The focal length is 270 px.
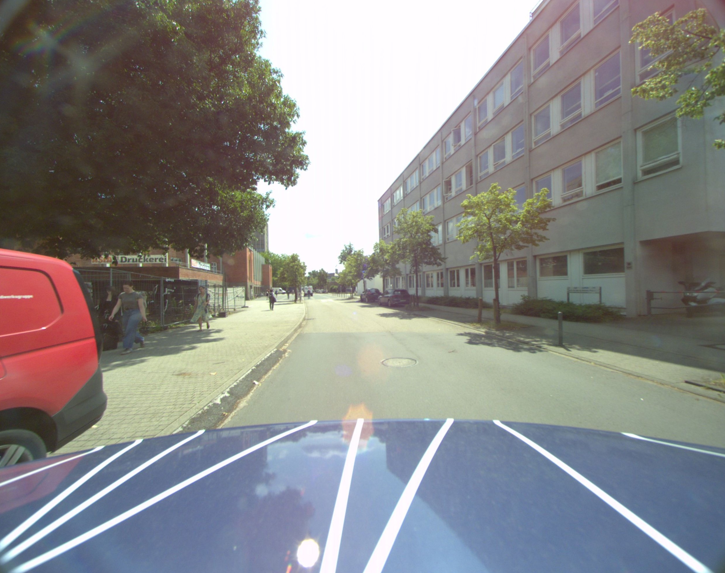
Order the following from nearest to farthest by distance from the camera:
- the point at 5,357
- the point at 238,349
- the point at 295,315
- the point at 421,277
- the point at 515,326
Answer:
the point at 5,357
the point at 238,349
the point at 515,326
the point at 295,315
the point at 421,277

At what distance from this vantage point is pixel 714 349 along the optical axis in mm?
5947

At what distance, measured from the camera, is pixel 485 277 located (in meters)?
19.2

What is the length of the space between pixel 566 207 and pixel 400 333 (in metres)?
10.7

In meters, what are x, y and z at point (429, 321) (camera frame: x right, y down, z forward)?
(3.23, 1.68, 12.95)

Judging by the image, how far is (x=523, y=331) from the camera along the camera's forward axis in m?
8.97

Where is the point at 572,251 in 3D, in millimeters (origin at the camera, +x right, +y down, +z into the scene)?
(9999, -1656, 12747)

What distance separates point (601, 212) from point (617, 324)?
5057 millimetres

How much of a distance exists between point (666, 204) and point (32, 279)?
1535 centimetres

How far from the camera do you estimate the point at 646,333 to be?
7898 millimetres

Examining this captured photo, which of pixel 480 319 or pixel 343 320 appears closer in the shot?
pixel 480 319

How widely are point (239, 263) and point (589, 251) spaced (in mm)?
44022

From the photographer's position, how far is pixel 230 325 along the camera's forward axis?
11708 mm

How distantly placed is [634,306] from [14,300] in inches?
608

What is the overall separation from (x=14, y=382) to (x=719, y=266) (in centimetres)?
1978

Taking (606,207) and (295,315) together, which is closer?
(606,207)

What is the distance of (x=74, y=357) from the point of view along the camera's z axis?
79.4 inches

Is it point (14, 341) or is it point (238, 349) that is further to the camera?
point (238, 349)

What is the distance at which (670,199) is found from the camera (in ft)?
30.4

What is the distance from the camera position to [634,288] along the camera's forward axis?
405 inches

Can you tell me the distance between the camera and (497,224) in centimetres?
953

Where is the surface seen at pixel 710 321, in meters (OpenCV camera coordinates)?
(11.96, 1.19, 9.21)

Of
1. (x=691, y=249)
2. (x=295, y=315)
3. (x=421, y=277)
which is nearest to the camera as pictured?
(x=691, y=249)
